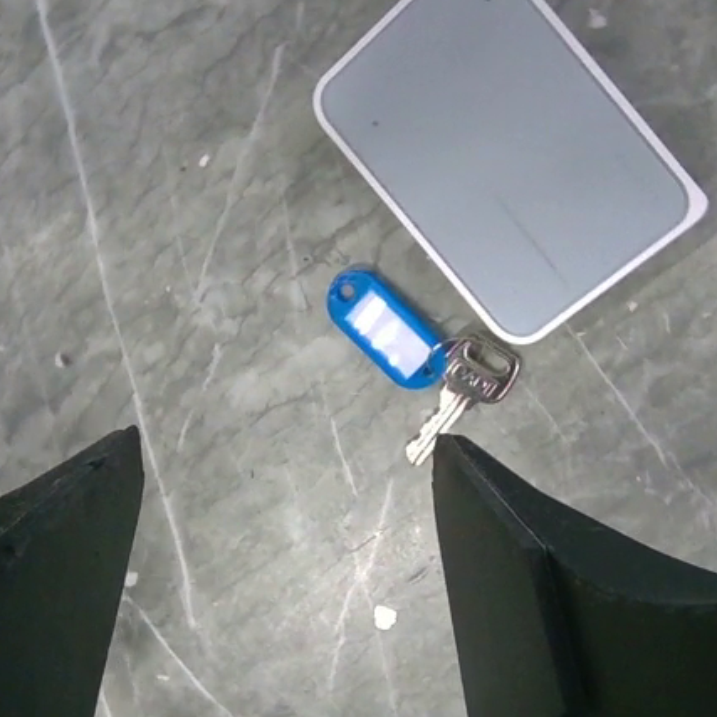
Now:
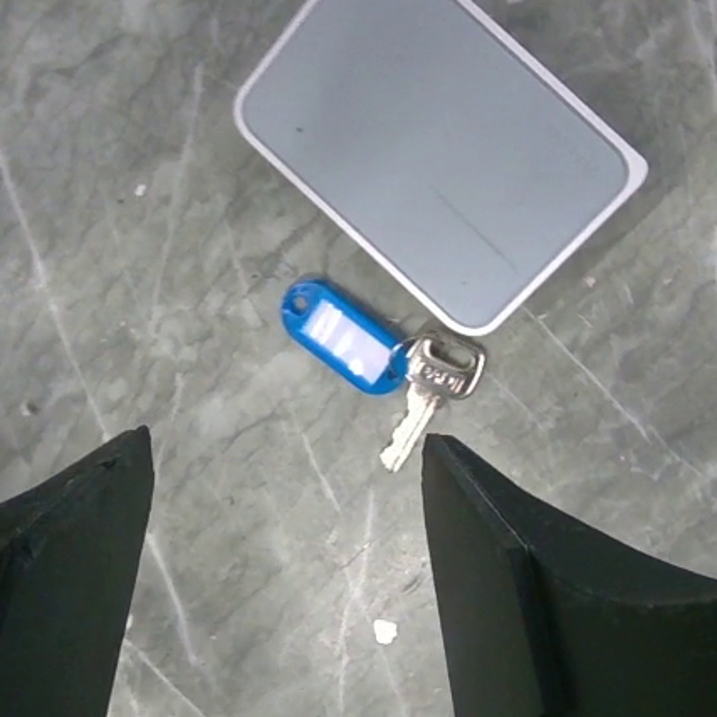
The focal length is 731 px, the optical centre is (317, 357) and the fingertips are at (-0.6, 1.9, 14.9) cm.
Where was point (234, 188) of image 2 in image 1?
[297, 171]
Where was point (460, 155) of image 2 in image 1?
[530, 169]
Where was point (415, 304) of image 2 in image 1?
[461, 306]
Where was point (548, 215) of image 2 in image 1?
[606, 238]
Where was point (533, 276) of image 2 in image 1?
[582, 294]
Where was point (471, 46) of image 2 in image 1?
[554, 64]
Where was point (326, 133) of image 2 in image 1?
[403, 131]
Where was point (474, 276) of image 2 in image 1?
[525, 287]
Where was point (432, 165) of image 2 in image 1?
[501, 175]
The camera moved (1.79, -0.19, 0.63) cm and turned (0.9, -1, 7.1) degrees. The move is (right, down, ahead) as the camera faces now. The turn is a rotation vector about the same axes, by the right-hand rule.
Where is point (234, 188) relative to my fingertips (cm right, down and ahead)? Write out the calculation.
Match in image 1: (297, 171)
Lens distortion: small
Corrected for the turn = (297, 171) rotated by (-0.9, 1, -7.1) degrees = (288, 186)
Shift in x = 288 − 234 = 54 px
Pixels from centre = 288 − 317 = -29 px
Depth = (focal length × move right − pixels from centre × move ahead) ÷ shift = (731 × 1.79 − (-29) × 0.63) ÷ 54 = (1308.49 − (-18.27)) ÷ 54 = 1326.76 ÷ 54 = 24.6 cm
Right of the camera = (x − centre x) × depth ÷ focal length = (234 − 317) × 24.6 ÷ 731 = -2.8 cm
Down from the camera = (y − centre y) × depth ÷ focal length = (188 − 357) × 24.6 ÷ 731 = -5.7 cm
Offset = (right, down, depth) − fingertips = (-2.8, -5.7, 24.6) − (-0.6, 1.9, 14.9) = (-2.2, -7.6, 9.7) cm
If I closed now, would that point be between the fingertips? no
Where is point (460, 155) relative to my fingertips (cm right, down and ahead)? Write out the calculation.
Match in image 1: (530, 169)
Lens distortion: small
Corrected for the turn = (530, 169) rotated by (-0.9, 1, -7.1) degrees = (519, 155)
Shift in x = 519 − 460 = 59 px
Pixels from centre = 519 − 317 = 202 px
Depth = (focal length × move right − pixels from centre × move ahead) ÷ shift = (731 × 1.79 − 202 × 0.63) ÷ 59 = (1308.49 − 127.26) ÷ 59 = 1181.23 ÷ 59 = 20.0 cm
Right of the camera = (x − centre x) × depth ÷ focal length = (460 − 317) × 20.0 ÷ 731 = 3.9 cm
Down from the camera = (y − centre y) × depth ÷ focal length = (155 − 357) × 20.0 ÷ 731 = -5.5 cm
Offset = (right, down, depth) − fingertips = (3.9, -5.5, 20.0) − (-0.6, 1.9, 14.9) = (4.5, -7.4, 5.1) cm
If I closed now, would that point be between the fingertips? no
